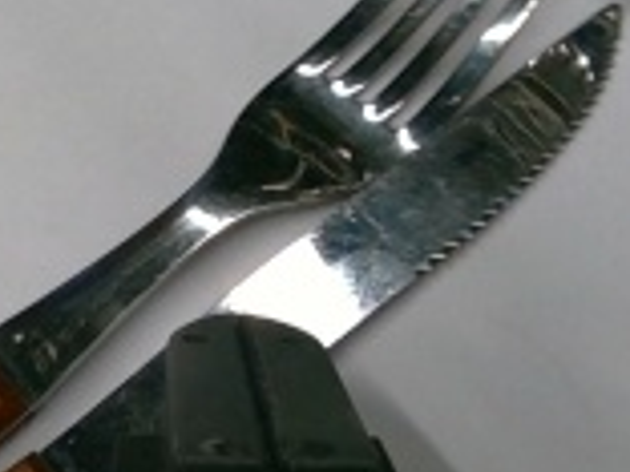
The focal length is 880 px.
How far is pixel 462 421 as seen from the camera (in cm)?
11.2

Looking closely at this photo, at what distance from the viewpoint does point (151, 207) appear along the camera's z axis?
0.127 meters

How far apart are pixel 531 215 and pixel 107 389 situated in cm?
6.2

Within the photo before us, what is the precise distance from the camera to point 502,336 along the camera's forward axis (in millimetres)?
118

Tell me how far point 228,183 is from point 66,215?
24 mm

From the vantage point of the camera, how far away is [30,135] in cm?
13.4

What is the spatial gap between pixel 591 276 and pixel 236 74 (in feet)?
0.194

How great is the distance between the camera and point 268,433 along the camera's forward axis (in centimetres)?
7.4

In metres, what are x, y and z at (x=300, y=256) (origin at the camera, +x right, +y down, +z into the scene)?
(-0.002, 0.003, 0.123)

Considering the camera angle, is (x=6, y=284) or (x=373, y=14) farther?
(x=373, y=14)

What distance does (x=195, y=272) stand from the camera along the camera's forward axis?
12.2 cm

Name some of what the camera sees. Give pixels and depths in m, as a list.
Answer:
- fork [244, 167]: 0.130 m
- knife [426, 207]: 0.127 m

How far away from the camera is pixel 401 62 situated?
0.459 feet

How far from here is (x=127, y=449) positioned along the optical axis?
84mm

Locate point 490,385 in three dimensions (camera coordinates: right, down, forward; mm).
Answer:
(21, 19, 115)

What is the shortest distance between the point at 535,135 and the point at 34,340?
0.076 metres

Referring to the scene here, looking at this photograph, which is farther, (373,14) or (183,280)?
(373,14)
